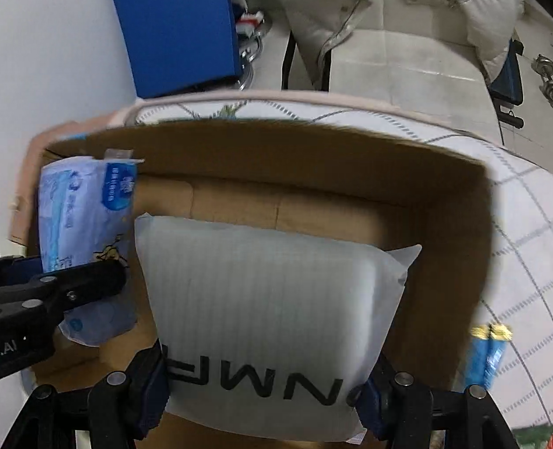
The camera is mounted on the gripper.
### Next, the distance between the spot at (91,310) and the spot at (163,448). Report lengths in cm. Digits only.
15.1

### camera to the spot at (178,247) distance pls
Report lengths in cm. Digits only.
8.2

### How far is the spot at (162,148) from me, looking through this camera, in cm? Digits only.
17.2

### How far into the scene is the spot at (77,240), counting from the camera, in cm? Digits only.
10.2

### Tell me the distance from the viewpoint to the spot at (124,282). Report lengths in cm. Digits only.
12.7

### Using depth, how far is the spot at (162,148) from the spot at (77,240), in cm? Digits only.
9.3

### Please report the distance between the lens and the spot at (202,168). Report lengths in cm. Digits only.
20.8

### Depth to the spot at (163,448), please. Report lengths in cm. Digits only.
15.4

